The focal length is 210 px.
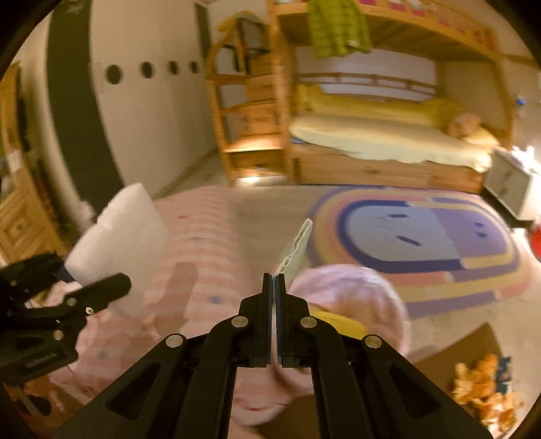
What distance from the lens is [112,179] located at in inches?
41.26

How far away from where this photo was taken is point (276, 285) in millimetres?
111

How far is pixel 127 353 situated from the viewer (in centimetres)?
17.2

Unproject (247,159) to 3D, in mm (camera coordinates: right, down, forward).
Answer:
(-189, -522, 1487)

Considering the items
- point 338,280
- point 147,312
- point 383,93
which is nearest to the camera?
point 147,312

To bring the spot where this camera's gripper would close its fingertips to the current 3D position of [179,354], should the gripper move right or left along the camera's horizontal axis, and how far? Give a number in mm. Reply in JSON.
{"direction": "left", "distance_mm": 34}

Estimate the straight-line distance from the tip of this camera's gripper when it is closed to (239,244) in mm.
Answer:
301

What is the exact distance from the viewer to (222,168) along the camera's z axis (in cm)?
187.1

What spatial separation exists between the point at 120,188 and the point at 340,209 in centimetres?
141.8

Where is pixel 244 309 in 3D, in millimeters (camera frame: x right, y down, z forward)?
(-13, 37, 91)

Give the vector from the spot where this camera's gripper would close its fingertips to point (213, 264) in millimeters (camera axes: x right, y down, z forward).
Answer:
(-91, 16, 174)

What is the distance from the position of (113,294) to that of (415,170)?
1485 millimetres

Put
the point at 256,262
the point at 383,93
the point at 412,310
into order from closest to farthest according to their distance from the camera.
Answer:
the point at 412,310 → the point at 256,262 → the point at 383,93

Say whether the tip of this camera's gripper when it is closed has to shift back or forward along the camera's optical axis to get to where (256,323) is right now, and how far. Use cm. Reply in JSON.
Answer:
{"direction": "back", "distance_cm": 4.7}

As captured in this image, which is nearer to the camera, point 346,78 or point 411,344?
point 411,344

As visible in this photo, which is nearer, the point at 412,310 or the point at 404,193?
the point at 412,310

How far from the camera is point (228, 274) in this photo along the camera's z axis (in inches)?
11.92

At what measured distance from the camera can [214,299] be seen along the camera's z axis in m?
0.251

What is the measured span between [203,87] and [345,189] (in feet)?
6.460

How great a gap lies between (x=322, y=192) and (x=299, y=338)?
1237 millimetres

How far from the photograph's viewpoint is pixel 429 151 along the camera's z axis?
0.979 meters

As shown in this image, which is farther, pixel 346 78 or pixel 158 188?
pixel 346 78

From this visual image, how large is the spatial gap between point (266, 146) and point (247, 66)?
1.171 meters

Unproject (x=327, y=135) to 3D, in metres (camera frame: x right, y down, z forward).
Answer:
(0.312, -0.547, 1.095)

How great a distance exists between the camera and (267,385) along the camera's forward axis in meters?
0.204

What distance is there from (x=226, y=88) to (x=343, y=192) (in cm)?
218.7

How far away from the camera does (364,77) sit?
1.807 meters
